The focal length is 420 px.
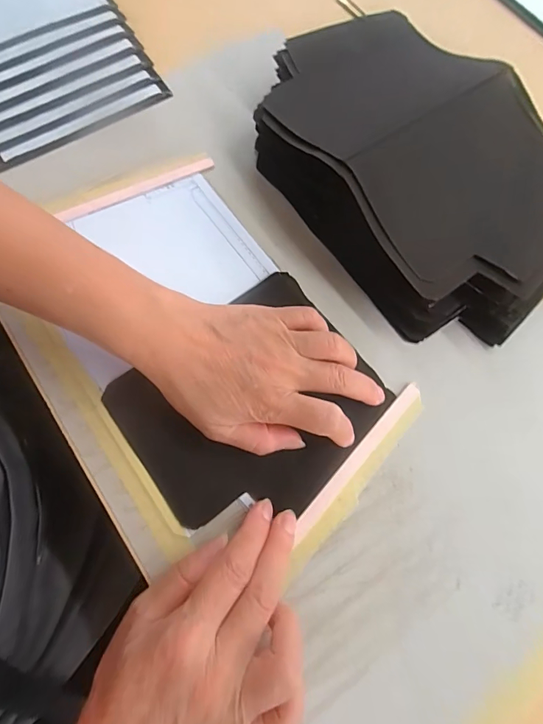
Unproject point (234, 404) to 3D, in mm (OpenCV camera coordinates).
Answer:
(-24, 24, 272)

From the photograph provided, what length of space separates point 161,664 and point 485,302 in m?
0.31

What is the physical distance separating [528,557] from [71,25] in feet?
1.96

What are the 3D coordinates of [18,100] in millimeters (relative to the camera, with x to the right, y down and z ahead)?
(-231, -240, 347)

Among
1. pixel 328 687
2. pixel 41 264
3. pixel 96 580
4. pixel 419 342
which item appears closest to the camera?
pixel 41 264

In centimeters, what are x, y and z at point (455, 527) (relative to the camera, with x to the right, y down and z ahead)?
(12.5, 10.9, 30.8)

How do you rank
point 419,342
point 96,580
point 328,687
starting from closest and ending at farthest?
point 328,687 → point 419,342 → point 96,580

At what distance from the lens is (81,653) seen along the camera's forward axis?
368 mm

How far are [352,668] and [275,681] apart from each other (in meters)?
0.07

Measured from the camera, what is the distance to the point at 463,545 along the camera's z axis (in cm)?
30.6

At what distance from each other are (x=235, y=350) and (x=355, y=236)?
0.13m

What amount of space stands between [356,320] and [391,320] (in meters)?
0.03

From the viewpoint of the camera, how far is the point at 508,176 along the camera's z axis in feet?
1.03

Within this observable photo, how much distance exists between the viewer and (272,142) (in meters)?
0.33

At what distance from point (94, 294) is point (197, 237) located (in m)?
0.13

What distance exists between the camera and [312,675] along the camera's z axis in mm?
281

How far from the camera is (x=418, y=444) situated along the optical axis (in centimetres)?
31.9

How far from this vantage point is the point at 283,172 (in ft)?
1.10

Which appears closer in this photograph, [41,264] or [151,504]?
[41,264]

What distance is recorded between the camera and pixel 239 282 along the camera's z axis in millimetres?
333

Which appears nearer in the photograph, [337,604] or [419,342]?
[337,604]

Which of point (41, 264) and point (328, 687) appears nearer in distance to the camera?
point (41, 264)

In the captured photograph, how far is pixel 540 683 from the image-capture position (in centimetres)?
29.2
